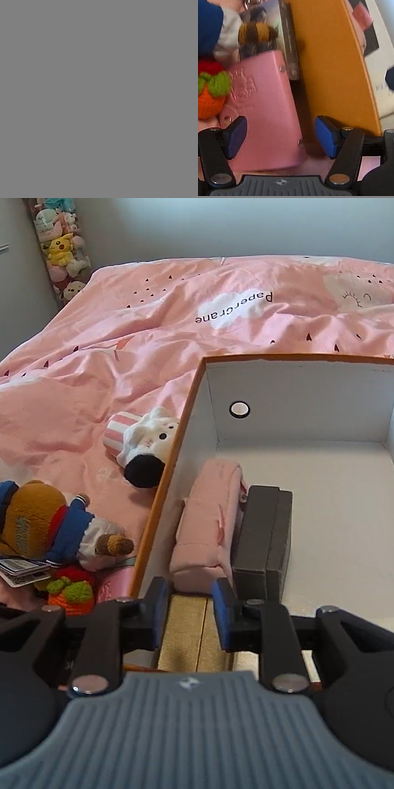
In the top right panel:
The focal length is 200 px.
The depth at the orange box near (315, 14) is 15.7 centimeters.
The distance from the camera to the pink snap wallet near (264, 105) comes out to 16.5 centimeters.
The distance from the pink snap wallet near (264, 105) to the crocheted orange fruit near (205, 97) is 4.9 centimeters.
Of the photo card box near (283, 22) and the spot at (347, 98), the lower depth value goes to the spot at (347, 98).
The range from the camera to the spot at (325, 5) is 14.3 centimeters.
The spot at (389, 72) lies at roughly 11.8 centimeters from the camera.
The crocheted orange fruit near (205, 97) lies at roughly 14.8 centimeters from the camera.
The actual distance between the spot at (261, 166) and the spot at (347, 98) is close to 9.1 centimeters.
